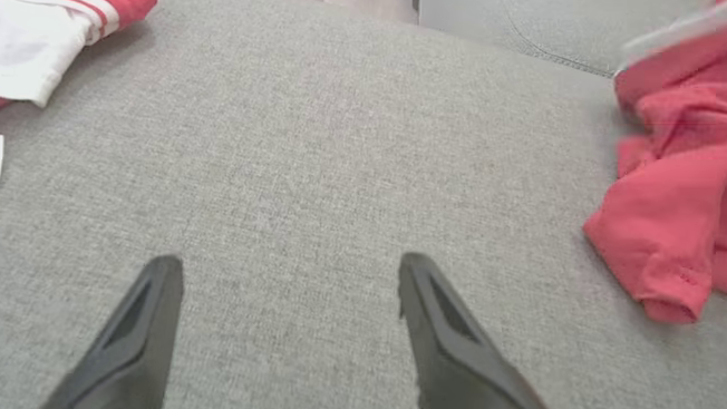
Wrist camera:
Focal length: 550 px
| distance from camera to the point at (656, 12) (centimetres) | 75.1 |
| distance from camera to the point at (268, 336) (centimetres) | 16.0 |
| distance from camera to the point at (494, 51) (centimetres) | 41.5 |
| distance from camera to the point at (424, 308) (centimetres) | 9.3 |
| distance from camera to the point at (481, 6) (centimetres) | 79.6 |
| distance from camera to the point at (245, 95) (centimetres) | 25.7 |
